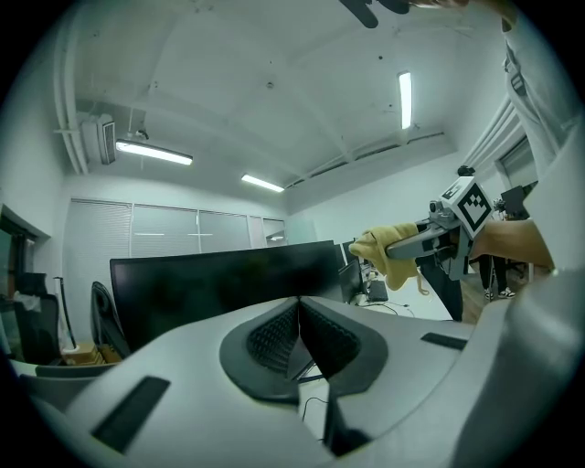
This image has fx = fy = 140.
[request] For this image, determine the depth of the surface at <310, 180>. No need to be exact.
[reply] Approximately 437 cm.
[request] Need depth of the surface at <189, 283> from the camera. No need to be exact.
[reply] About 17 cm.
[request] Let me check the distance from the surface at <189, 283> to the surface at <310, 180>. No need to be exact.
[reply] Just about 459 cm.
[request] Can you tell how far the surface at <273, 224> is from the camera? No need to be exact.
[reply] 406 cm from the camera.
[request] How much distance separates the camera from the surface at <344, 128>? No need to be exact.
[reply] Close to 249 cm.
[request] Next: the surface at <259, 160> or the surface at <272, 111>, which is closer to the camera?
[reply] Closer: the surface at <272, 111>
